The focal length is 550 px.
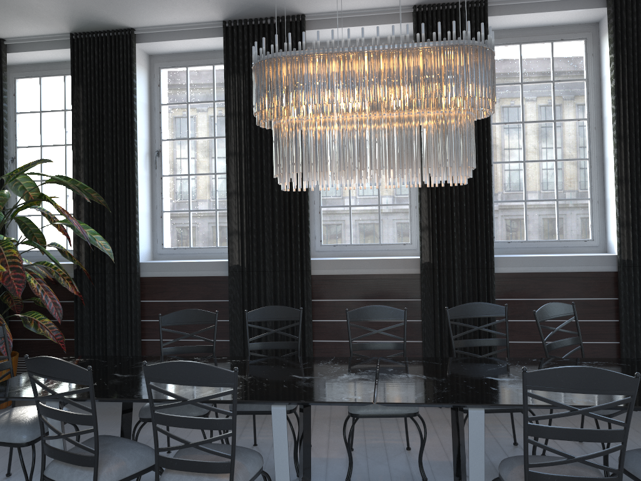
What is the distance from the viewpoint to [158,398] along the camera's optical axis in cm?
260

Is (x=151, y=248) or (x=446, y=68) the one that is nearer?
(x=446, y=68)

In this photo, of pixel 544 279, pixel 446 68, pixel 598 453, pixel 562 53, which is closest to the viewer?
pixel 598 453

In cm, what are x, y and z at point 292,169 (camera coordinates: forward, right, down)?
(282, -14, -25)

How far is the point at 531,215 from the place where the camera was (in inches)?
191

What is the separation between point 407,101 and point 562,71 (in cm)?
283

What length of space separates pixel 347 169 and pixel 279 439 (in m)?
1.33

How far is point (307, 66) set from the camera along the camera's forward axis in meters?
2.76

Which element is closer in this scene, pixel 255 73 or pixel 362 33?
pixel 362 33

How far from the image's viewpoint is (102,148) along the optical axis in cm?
498

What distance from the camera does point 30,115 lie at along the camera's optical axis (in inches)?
220

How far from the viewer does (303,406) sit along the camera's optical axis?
3.24m

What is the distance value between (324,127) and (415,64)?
1.77 ft

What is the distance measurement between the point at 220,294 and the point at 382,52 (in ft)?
9.42

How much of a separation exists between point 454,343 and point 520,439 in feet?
2.76

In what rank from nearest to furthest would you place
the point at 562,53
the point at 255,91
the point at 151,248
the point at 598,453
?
the point at 598,453 < the point at 255,91 < the point at 562,53 < the point at 151,248

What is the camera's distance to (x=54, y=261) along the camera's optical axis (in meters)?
4.43

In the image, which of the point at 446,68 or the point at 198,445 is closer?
the point at 198,445

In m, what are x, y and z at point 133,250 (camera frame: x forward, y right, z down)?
(4.92, -1.66, 0.28)

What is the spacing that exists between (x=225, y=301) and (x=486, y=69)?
3092 millimetres

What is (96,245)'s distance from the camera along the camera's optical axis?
4.51 m

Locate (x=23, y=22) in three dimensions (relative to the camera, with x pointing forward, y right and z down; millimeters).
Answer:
(4757, -2548, -1680)

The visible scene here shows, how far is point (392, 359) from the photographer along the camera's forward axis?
327cm
